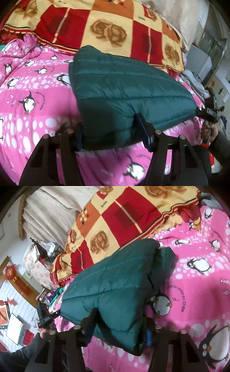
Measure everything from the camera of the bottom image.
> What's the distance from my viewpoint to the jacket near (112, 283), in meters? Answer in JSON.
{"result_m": 0.119}
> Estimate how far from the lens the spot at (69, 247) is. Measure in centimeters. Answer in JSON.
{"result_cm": 75.1}
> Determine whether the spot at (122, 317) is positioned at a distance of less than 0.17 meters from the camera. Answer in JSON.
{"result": true}
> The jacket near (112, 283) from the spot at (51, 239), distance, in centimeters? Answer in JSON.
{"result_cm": 157.0}
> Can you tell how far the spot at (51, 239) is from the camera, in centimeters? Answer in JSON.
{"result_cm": 100.8}
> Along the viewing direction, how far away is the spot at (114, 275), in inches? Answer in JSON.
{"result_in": 5.1}
